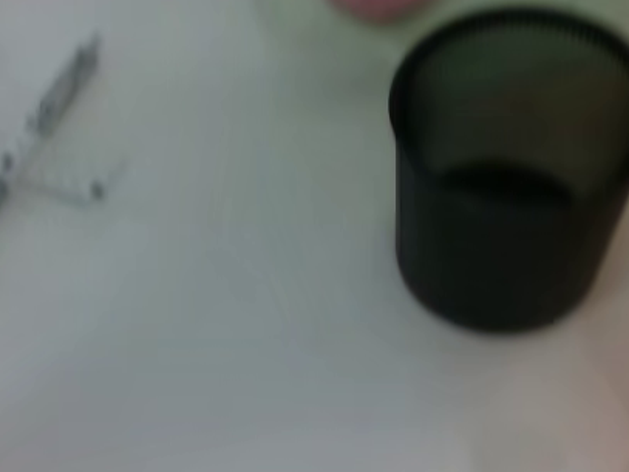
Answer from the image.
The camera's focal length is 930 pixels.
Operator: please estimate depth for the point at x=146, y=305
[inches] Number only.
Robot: 15.1
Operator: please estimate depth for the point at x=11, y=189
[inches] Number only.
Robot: 16.4
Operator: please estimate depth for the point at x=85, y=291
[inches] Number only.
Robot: 15.3
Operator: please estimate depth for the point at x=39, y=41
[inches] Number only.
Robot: 18.2
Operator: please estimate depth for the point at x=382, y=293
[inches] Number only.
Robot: 14.9
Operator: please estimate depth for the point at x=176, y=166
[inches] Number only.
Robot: 16.4
